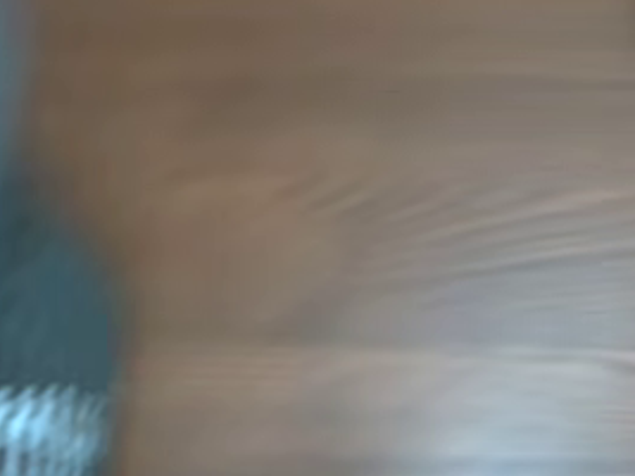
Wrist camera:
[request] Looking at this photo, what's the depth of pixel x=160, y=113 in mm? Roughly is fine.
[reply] about 583 mm
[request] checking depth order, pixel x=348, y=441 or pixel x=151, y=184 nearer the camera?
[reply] pixel x=348, y=441
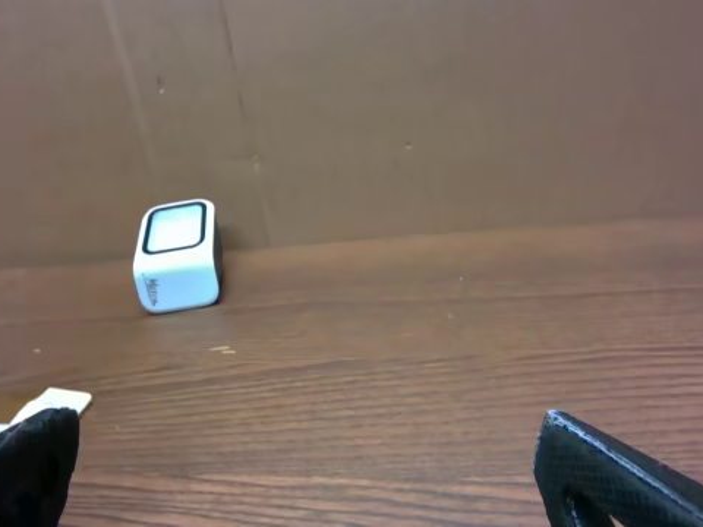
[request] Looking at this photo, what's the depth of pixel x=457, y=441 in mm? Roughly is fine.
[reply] about 321 mm
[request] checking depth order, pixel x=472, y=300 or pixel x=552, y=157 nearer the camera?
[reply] pixel x=472, y=300
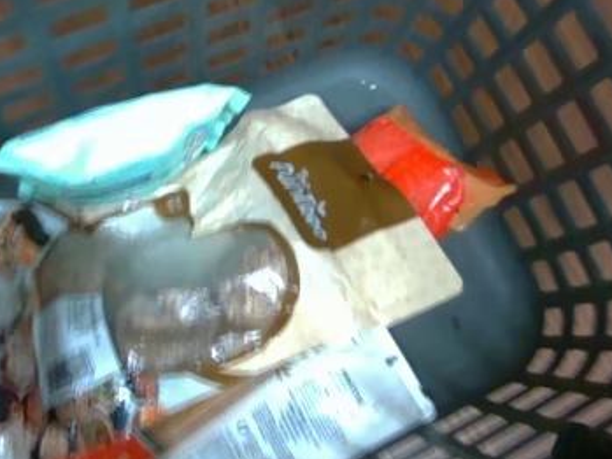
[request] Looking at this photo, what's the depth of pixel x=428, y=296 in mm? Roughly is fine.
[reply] about 279 mm
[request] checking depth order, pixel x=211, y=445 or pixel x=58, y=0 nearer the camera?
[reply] pixel x=58, y=0
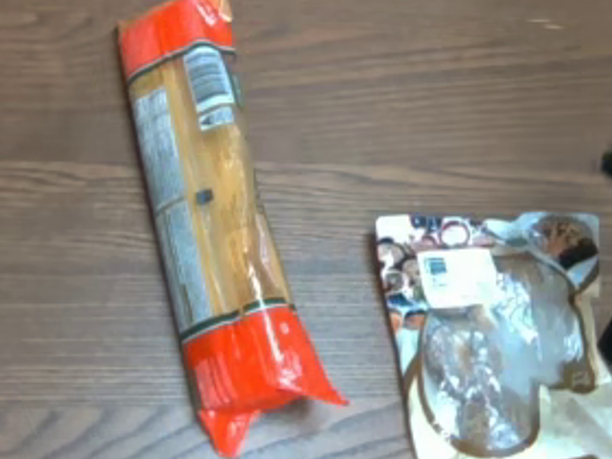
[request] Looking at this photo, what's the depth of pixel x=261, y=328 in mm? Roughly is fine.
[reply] about 398 mm
